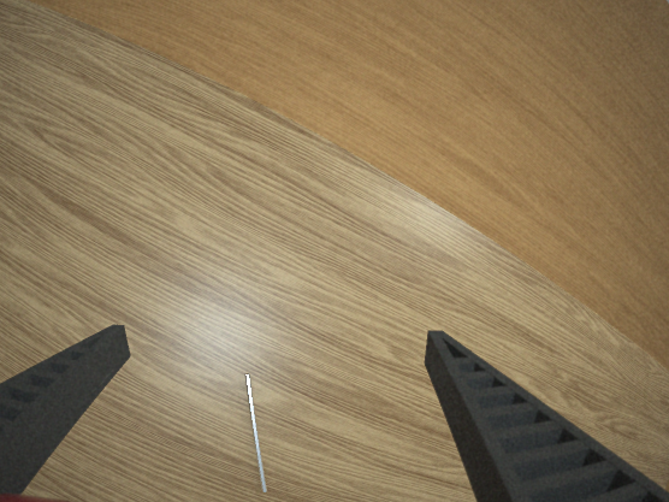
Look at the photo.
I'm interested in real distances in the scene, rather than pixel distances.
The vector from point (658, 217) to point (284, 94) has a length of 1887 mm.
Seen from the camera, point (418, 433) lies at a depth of 264 mm.
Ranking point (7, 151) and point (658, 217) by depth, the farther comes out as point (658, 217).
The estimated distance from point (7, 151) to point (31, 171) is 29 mm.
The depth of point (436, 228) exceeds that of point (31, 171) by 86 mm.
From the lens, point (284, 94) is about 988 mm away.
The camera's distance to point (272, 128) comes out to 263 mm.
